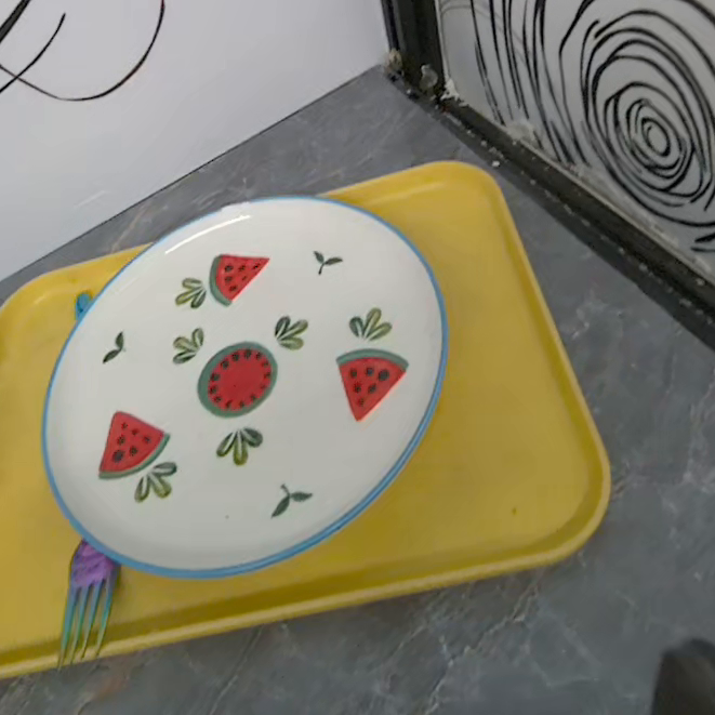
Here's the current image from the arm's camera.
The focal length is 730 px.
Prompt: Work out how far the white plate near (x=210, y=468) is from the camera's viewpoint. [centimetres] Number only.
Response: 33.4

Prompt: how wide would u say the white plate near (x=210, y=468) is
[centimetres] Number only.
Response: 20.0

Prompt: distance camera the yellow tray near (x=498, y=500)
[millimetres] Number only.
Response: 297

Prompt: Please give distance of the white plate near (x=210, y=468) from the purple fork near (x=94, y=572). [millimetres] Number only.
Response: 65

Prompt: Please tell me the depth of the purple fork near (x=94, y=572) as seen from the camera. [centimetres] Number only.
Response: 32.2

